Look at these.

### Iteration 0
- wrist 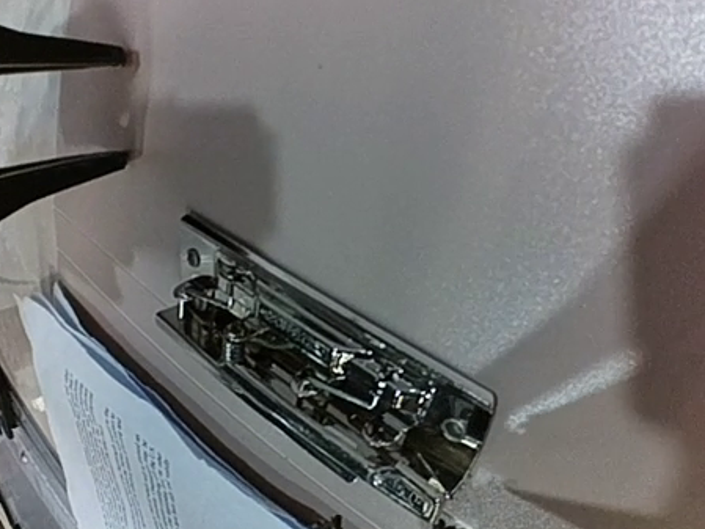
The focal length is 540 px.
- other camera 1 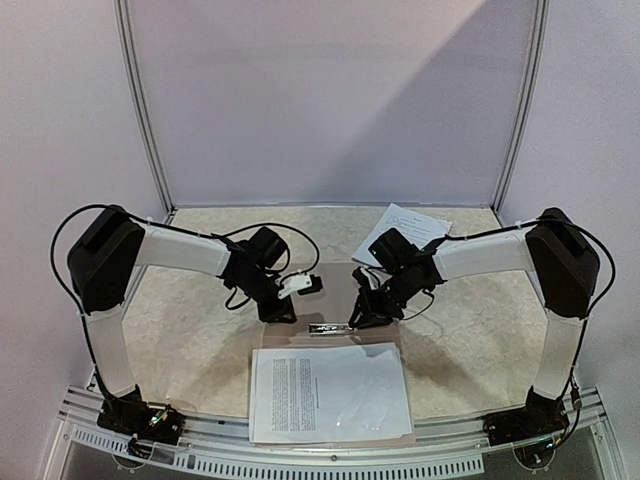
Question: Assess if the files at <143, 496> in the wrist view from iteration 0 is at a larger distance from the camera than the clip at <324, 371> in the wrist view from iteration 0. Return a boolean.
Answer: true

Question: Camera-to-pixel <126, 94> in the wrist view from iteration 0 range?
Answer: 160 millimetres


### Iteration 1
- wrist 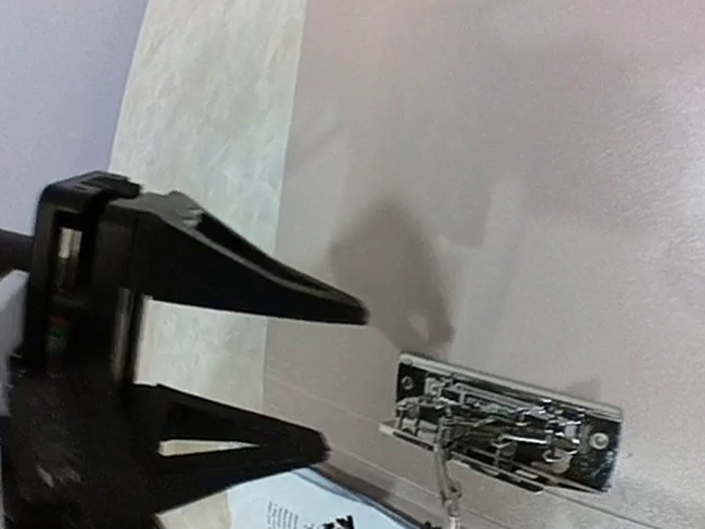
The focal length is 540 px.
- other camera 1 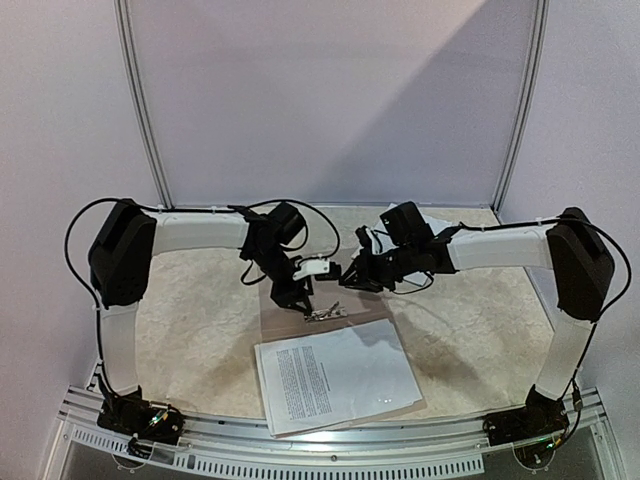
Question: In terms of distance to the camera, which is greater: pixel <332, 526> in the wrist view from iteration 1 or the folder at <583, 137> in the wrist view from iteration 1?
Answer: pixel <332, 526> in the wrist view from iteration 1

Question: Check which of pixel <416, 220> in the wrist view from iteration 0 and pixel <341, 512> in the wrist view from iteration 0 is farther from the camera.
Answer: pixel <341, 512> in the wrist view from iteration 0

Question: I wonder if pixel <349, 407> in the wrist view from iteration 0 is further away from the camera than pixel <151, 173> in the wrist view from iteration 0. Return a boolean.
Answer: false

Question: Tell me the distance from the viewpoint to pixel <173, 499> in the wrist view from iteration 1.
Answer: 151 millimetres

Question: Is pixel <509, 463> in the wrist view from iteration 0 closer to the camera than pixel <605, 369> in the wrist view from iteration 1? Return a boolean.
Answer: true

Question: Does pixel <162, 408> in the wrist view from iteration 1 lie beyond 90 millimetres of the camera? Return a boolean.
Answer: true

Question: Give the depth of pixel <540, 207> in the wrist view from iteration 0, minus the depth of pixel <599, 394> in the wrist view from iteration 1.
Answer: -74 millimetres

